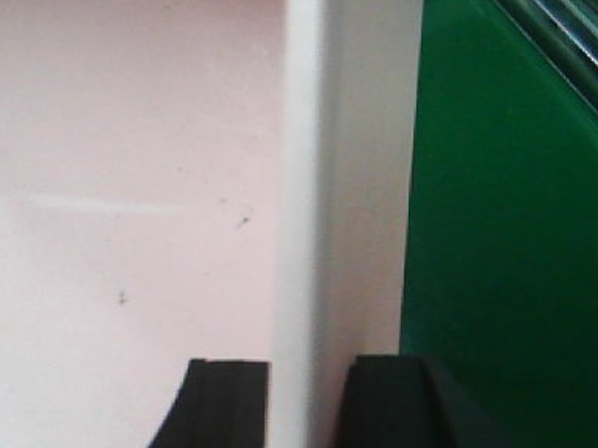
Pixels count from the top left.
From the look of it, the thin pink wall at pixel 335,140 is 10.2 cm from the camera.
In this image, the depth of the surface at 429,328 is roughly 41.4 cm.
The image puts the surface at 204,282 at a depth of 21.8 cm.
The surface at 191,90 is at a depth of 22.3 cm.
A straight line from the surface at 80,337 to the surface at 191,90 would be 7.8 cm long.
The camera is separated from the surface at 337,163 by 10.3 cm.
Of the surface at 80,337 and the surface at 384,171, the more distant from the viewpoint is the surface at 80,337.
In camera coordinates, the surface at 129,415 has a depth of 21.7 cm.
